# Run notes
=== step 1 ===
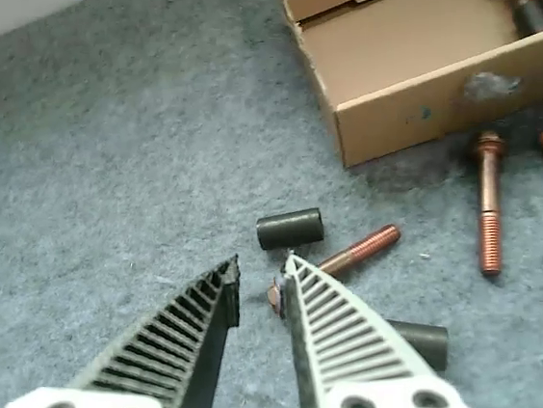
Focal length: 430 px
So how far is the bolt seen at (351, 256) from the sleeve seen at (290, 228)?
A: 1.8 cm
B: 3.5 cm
B: 3.5 cm
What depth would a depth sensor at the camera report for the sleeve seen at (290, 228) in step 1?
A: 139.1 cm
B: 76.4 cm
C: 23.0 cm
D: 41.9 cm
C: 23.0 cm
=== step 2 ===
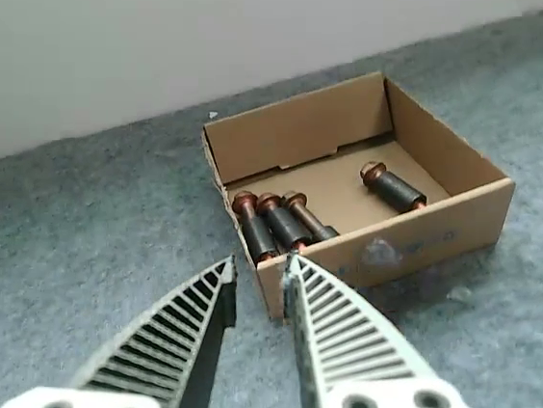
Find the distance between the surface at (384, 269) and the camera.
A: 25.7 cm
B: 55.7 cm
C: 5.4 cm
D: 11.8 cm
A: 25.7 cm
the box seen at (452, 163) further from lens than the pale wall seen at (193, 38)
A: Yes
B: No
B: No
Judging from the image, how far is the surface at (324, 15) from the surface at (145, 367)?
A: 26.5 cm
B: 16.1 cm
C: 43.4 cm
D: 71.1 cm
C: 43.4 cm
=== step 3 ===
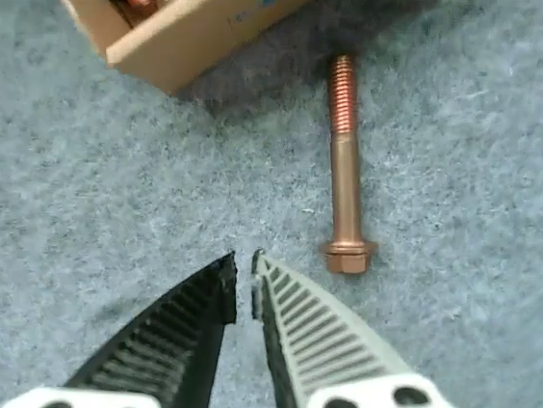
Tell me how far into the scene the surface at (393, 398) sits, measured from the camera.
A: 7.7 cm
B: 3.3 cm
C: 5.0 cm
A: 7.7 cm
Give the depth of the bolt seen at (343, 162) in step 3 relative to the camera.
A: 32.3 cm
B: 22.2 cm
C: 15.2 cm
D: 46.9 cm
C: 15.2 cm
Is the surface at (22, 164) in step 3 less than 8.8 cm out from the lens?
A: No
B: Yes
A: No
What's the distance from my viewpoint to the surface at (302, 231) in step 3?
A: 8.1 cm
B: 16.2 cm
B: 16.2 cm
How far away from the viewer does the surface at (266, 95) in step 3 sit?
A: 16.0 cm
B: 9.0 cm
A: 16.0 cm
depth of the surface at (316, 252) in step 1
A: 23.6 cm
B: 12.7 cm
A: 23.6 cm
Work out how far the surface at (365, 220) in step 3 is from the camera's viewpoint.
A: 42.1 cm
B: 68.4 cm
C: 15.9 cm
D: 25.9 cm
C: 15.9 cm
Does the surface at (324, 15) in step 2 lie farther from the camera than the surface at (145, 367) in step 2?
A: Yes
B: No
A: Yes
